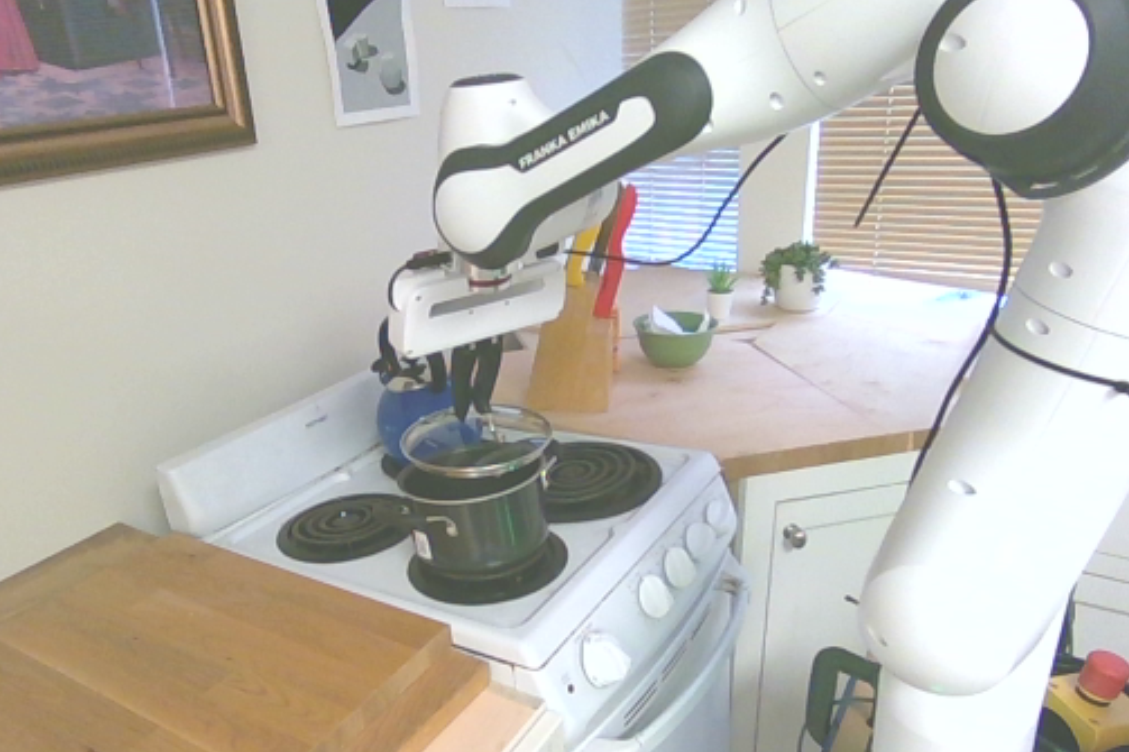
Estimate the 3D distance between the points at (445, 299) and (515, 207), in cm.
20.1
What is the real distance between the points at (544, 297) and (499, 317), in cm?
5.8
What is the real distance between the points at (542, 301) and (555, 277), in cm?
3.0
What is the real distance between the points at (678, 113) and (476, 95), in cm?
24.0
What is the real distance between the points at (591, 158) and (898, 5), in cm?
21.0
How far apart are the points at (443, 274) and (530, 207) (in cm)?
20.7
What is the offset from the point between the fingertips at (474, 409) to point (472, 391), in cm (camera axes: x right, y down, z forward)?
-0.2, -1.8, -3.0
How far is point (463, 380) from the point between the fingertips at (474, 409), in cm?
4.7
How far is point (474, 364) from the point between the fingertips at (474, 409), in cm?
6.5
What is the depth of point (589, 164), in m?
0.65
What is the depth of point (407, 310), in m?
0.86
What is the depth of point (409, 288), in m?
0.85
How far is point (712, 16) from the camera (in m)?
0.60
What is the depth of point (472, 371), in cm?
94.8
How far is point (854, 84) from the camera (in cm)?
57.3
